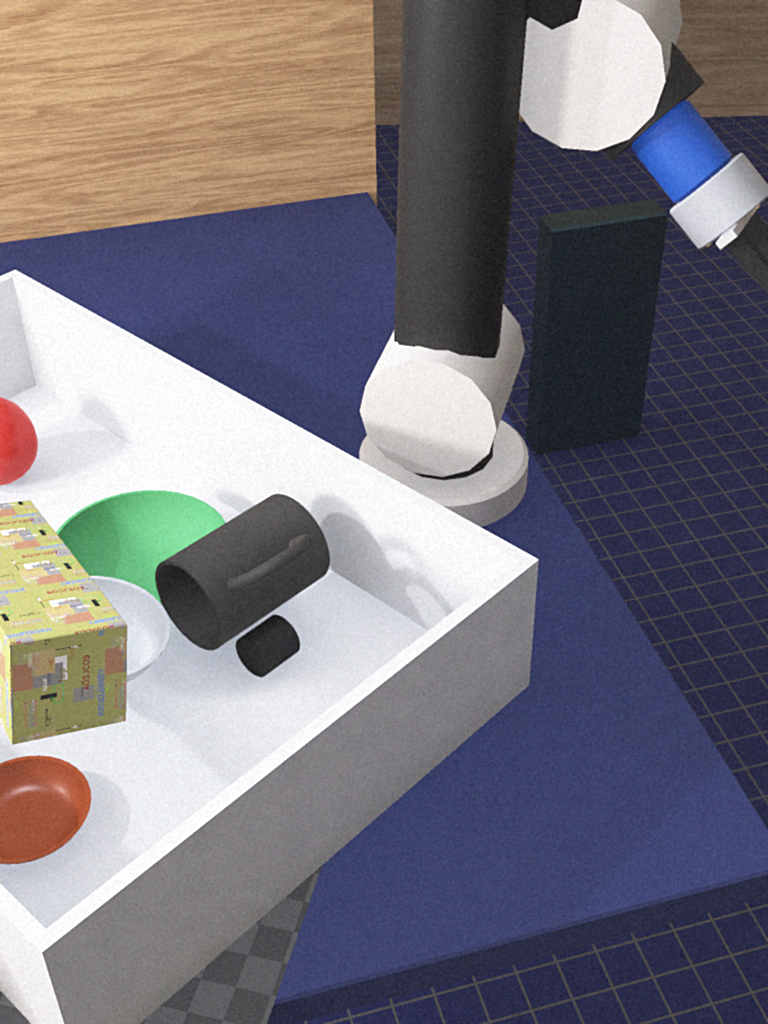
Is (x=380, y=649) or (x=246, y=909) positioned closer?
(x=246, y=909)

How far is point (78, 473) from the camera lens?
45.64 inches

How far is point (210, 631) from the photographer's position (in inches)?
37.90

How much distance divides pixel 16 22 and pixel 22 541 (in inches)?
29.31

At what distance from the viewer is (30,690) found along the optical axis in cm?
75.4

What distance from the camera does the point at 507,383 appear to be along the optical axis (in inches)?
41.63

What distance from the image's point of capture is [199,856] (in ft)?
2.390

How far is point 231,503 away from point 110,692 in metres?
0.354

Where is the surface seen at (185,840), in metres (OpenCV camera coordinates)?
(-0.107, 0.176, 0.711)

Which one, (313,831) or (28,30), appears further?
(28,30)

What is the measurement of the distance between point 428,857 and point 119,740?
0.765 feet

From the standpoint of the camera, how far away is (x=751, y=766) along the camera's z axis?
69.95 inches

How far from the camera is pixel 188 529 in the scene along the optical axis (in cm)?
107.0

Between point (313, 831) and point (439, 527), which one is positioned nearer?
point (313, 831)

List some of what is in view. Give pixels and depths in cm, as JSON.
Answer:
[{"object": "box", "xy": [54, 635], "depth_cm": 74.9}]

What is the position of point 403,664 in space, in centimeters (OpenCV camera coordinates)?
(1.2, 9.3, 80.9)

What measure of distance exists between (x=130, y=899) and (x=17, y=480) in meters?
0.544

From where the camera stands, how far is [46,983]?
2.242ft
